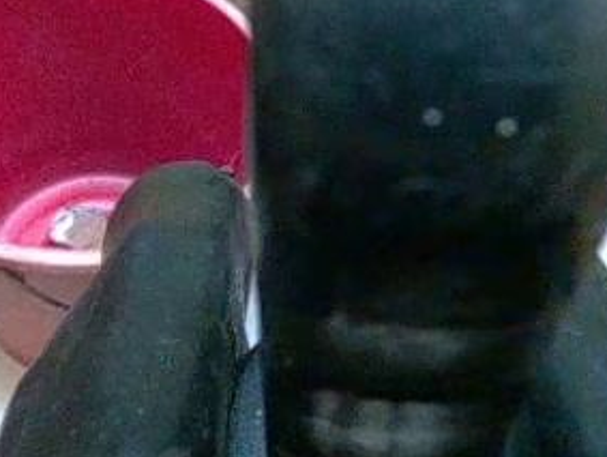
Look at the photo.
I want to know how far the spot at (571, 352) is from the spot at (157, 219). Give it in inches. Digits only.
1.4
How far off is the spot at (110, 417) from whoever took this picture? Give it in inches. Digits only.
2.3
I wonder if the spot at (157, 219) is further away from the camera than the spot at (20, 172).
no
